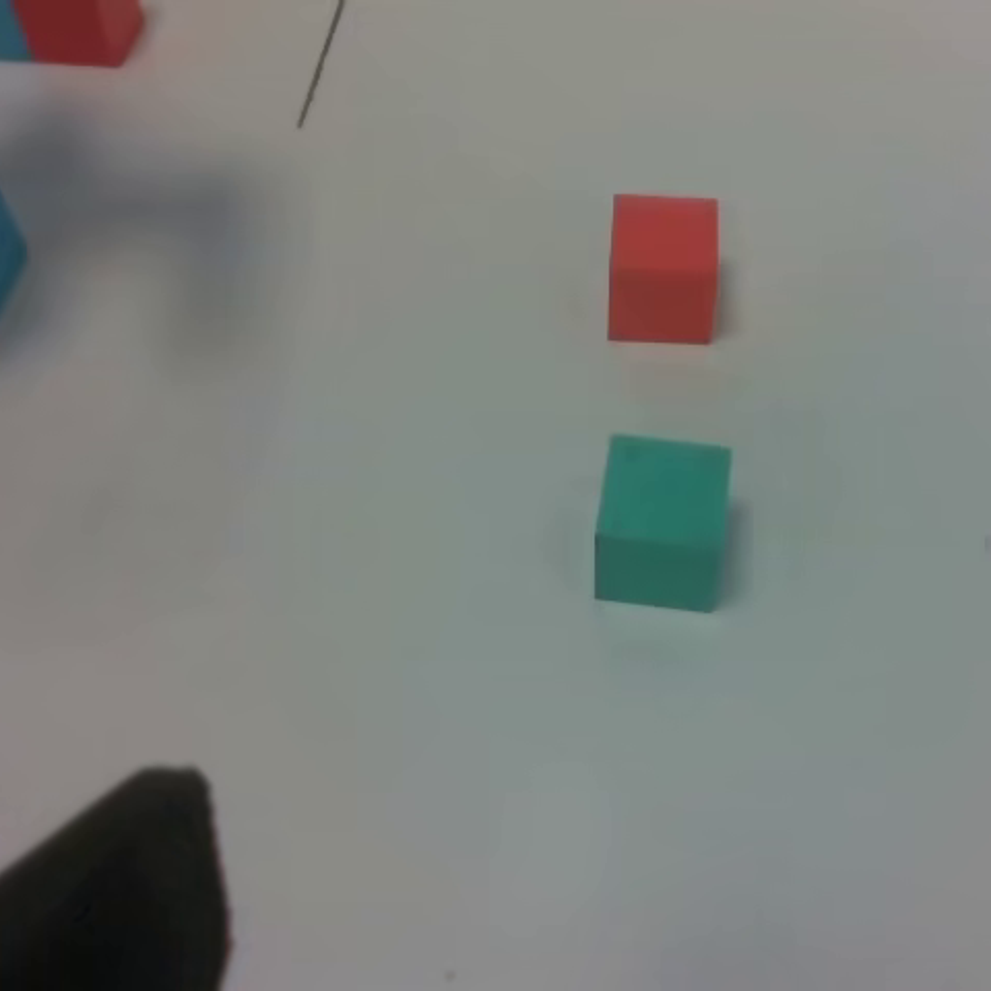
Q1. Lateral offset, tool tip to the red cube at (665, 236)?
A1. Compared with the fingertips, the red cube at (665, 236) sits off to the side by 0.024 meters right.

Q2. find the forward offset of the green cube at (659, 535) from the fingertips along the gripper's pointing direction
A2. Looking down the gripper's axis, the fingertips are behind the green cube at (659, 535) by 0.251 meters.

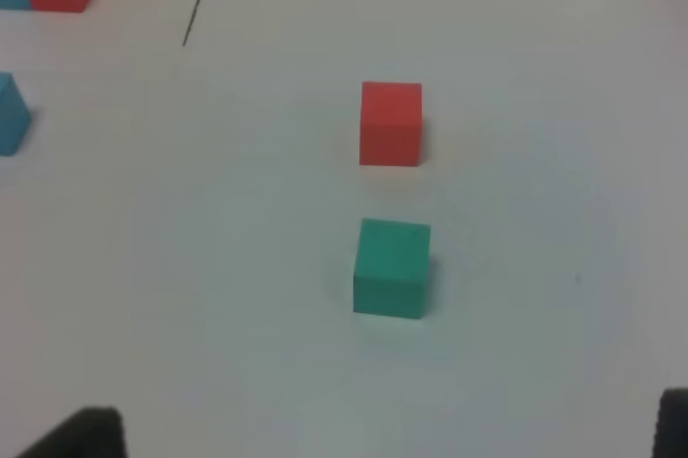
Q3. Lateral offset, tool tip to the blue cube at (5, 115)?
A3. Compared with the fingertips, the blue cube at (5, 115) sits off to the side by 0.223 meters left.

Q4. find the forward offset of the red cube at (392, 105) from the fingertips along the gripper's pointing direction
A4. Looking down the gripper's axis, the fingertips are behind the red cube at (392, 105) by 0.373 meters.

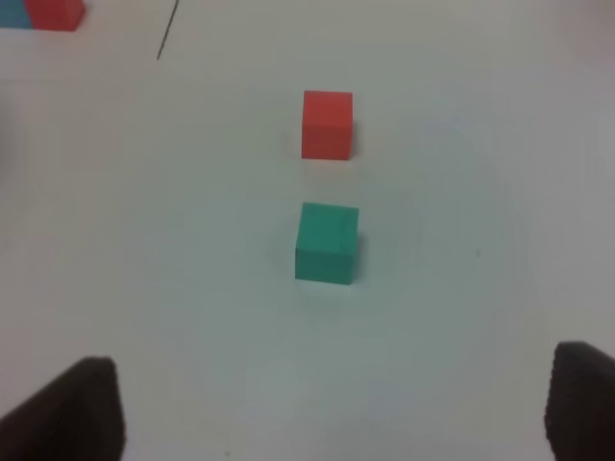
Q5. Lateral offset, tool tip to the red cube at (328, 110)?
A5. Compared with the fingertips, the red cube at (328, 110) sits off to the side by 0.024 meters right.

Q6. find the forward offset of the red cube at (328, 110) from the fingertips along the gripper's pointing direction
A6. Looking down the gripper's axis, the fingertips are behind the red cube at (328, 110) by 0.372 meters.

